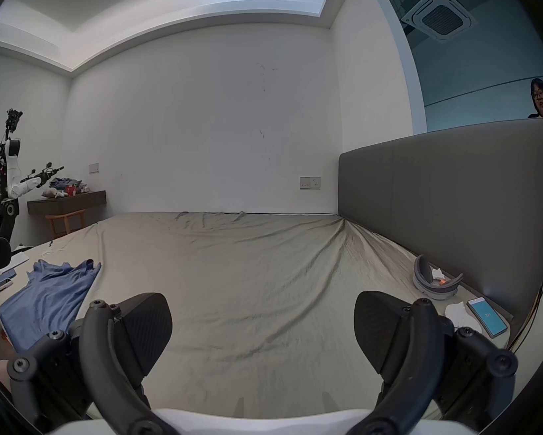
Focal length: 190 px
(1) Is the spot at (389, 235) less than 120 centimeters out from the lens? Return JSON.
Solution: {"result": true}
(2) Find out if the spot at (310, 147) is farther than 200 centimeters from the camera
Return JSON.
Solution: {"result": false}
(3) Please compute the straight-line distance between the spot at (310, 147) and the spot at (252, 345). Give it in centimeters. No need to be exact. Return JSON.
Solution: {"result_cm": 142}
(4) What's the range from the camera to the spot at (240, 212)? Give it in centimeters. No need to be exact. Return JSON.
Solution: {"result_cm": 145}
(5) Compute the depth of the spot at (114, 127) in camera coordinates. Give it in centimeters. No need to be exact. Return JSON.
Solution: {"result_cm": 126}
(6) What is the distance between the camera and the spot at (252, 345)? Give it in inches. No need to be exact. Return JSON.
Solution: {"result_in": 12}
